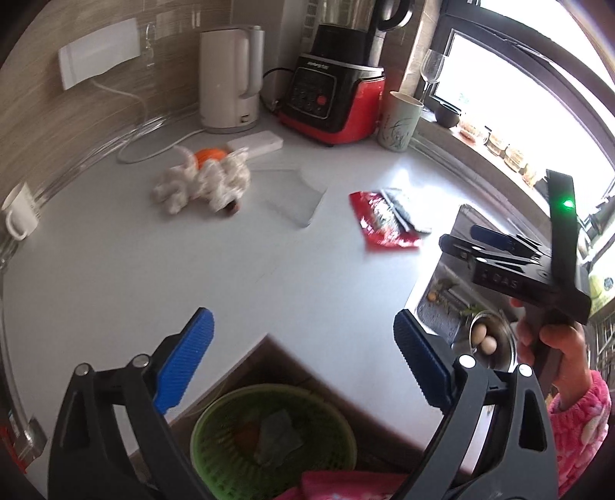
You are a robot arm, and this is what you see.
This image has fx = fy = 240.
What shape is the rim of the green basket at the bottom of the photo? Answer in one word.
Round
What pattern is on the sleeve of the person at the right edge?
The pink sleeve has a pattern of lighter, whitish marks.
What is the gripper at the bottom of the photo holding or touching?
The gripper is open and isn't holding anything.
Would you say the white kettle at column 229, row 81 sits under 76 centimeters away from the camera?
Yep
